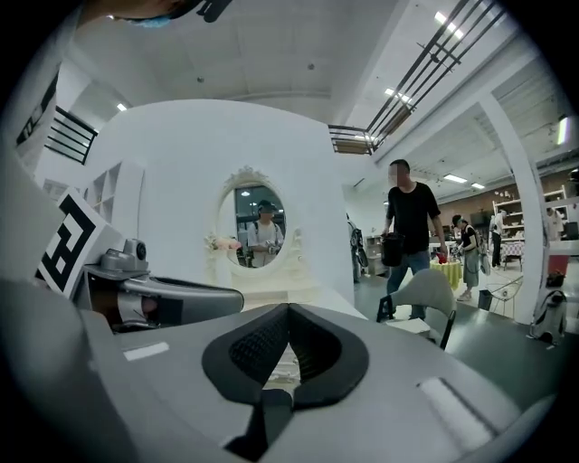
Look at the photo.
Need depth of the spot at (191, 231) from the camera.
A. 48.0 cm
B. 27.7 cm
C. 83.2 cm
C.
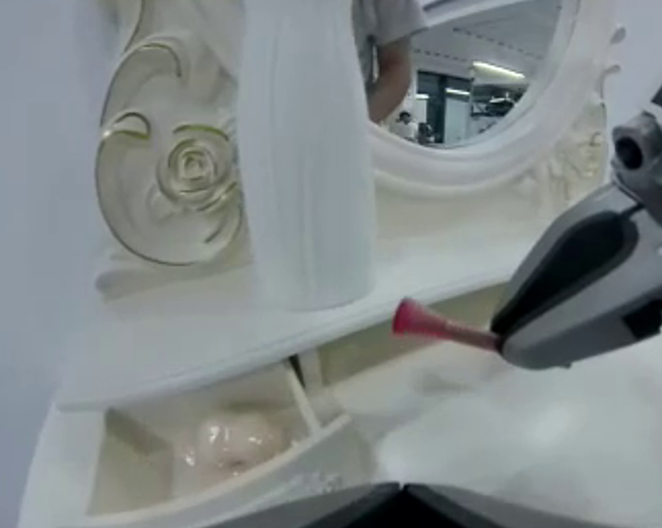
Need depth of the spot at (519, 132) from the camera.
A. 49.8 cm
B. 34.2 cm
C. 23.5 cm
B.
